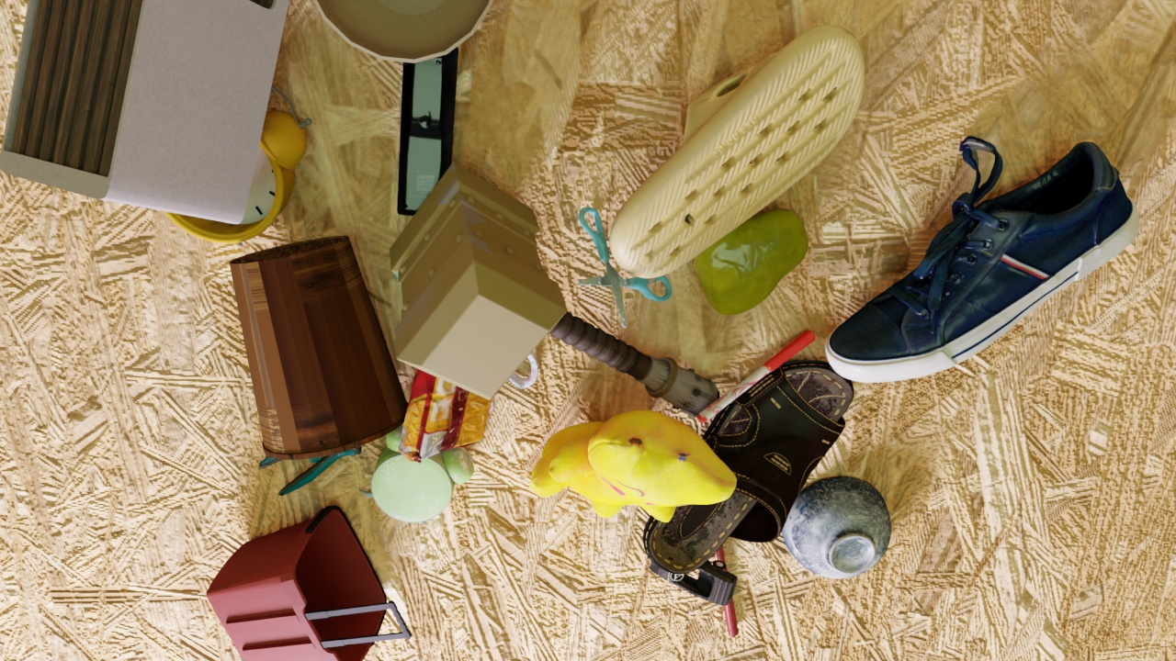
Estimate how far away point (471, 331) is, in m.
0.793
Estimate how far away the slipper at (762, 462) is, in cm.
82.2
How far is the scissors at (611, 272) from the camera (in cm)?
74.5
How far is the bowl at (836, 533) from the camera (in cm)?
87.4
